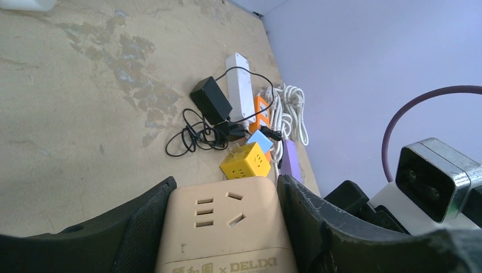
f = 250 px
(1) If I tell someone to run a cable straight from the camera to one object, which needs less cable, the yellow cube socket or the beige plastic socket cube near column 225, row 233? Answer in JSON.
Solution: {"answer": "the beige plastic socket cube"}
(2) In pixel coordinates with the origin at the top-left and y increasing downward, which has the larger y value: the beige plastic socket cube near column 225, row 233 or the black adapter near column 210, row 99? Answer in JSON.
Solution: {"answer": "the beige plastic socket cube"}
(3) Suppose the wrist-camera picture is spun 180 degrees. Of the beige plastic socket cube near column 225, row 233 or the black adapter, which ends up closer to the image's top? Answer in JSON.
Solution: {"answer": "the beige plastic socket cube"}
